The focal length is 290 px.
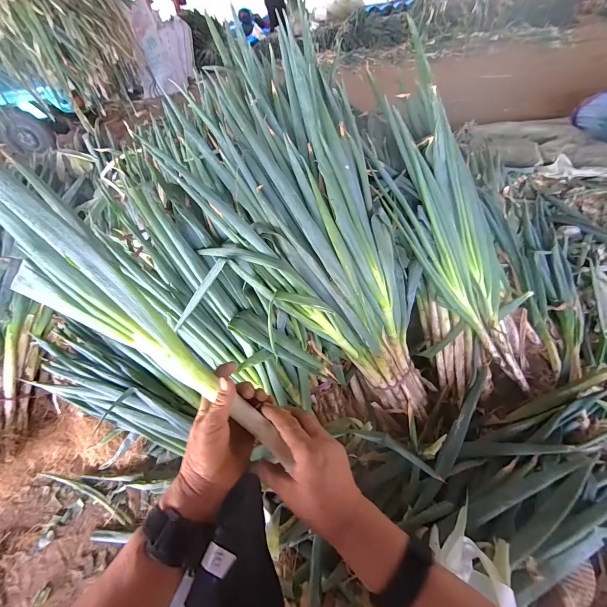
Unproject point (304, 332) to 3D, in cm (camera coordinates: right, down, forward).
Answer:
(0.3, 7.0, 74.1)

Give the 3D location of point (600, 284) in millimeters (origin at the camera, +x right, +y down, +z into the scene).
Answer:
(1064, -72, 1032)

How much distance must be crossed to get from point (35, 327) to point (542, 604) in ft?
4.417

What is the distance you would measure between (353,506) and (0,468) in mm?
946

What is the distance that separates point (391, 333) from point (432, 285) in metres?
0.219

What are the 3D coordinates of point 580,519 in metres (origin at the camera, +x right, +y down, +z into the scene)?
(0.599, 0.465, 0.637)

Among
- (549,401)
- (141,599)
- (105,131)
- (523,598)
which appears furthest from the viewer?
(105,131)

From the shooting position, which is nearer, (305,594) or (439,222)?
(305,594)

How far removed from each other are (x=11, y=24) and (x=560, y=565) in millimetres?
3351

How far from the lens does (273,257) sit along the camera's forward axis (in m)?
0.617

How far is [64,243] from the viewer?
319mm

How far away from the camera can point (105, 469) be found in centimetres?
86.0

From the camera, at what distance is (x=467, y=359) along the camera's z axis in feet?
2.858

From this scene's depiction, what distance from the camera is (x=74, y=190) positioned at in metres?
0.968

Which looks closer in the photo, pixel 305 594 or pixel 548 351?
pixel 305 594

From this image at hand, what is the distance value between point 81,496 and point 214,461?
83.7 cm

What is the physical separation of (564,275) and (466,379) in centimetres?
58.0

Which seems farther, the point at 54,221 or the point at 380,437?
the point at 380,437

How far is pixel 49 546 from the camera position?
762mm

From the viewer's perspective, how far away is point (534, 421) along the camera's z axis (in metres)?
0.802

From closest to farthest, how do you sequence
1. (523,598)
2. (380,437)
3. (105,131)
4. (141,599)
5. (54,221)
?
(141,599)
(54,221)
(523,598)
(380,437)
(105,131)

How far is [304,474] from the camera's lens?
0.960ft

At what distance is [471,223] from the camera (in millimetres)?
819
